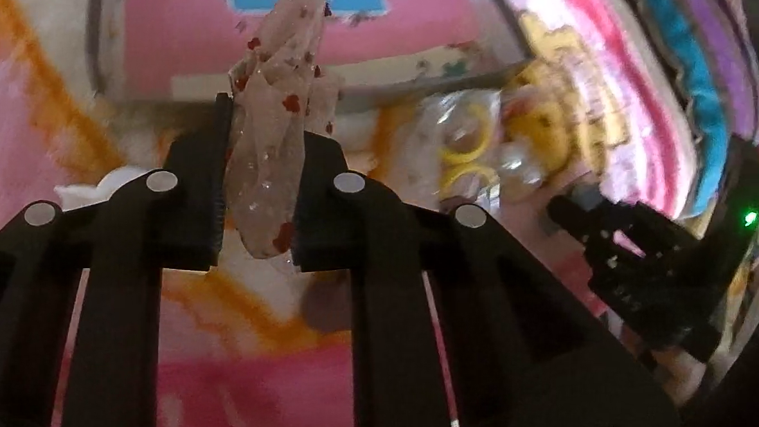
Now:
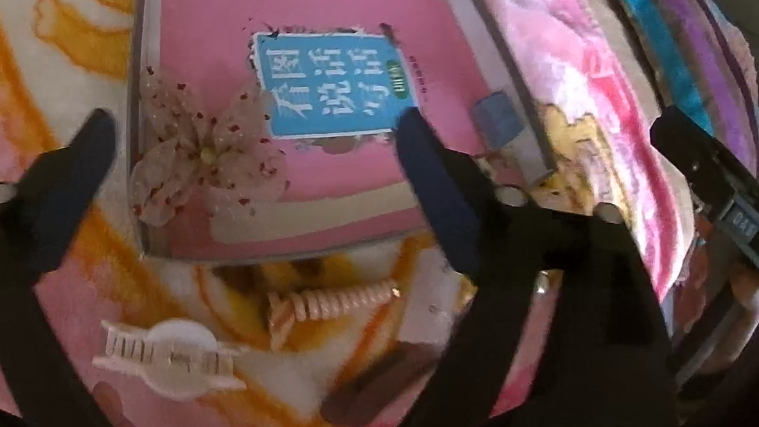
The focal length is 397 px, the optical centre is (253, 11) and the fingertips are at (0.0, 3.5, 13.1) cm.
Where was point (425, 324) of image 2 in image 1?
[407, 191]
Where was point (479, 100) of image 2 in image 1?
out of view
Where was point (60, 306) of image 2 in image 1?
[18, 179]
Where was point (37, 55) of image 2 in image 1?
out of view
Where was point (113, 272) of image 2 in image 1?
[72, 141]
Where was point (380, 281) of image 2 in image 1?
[357, 153]
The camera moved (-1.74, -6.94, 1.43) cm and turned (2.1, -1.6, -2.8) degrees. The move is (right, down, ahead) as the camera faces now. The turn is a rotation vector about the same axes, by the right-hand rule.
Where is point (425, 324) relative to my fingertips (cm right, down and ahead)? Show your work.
Match in image 1: (407, 191)
Lens distortion: too large to triangulate
Depth by eye ≈ 17.2 cm
Right of the camera ≈ 10.7 cm
Down from the camera ≈ 19.5 cm
Offset = (right, down, depth) - fingertips = (10.7, 19.5, 17.2) - (0.0, 3.5, 13.1) = (10.7, 16.0, 4.1) cm
Would closing now pinch that exact spot? no
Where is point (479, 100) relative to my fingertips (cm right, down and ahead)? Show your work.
Match in image 1: out of view, so can't triangulate
Depth by eye ≈ 27.4 cm
Right of the camera ≈ 18.0 cm
Down from the camera ≈ 7.1 cm
Offset = (right, down, depth) - fingertips = (18.0, 7.1, 27.4) - (0.0, 3.5, 13.1) = (18.0, 3.6, 14.3) cm
Would closing now pinch that exact spot? no
